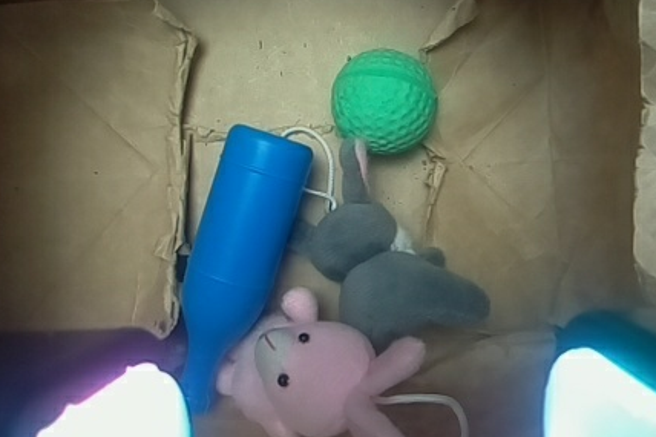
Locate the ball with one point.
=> (383, 103)
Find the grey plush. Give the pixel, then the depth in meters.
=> (380, 275), 0.180 meters
